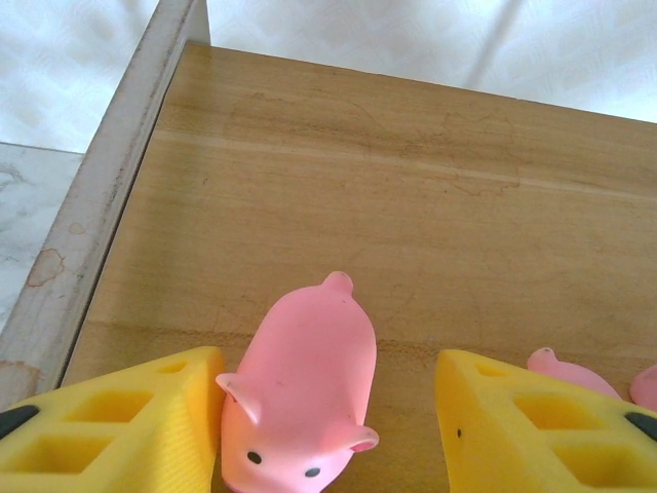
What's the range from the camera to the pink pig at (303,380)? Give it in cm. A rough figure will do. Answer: 8 centimeters or so.
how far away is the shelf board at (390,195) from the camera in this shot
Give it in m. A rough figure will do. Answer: Approximately 0.14 meters.
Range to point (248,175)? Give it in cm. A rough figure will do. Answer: I'd estimate 14 centimeters.
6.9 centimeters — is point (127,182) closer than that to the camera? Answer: No
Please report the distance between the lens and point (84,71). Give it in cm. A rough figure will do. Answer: I'd estimate 43 centimeters.
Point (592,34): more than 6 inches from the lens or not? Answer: Yes
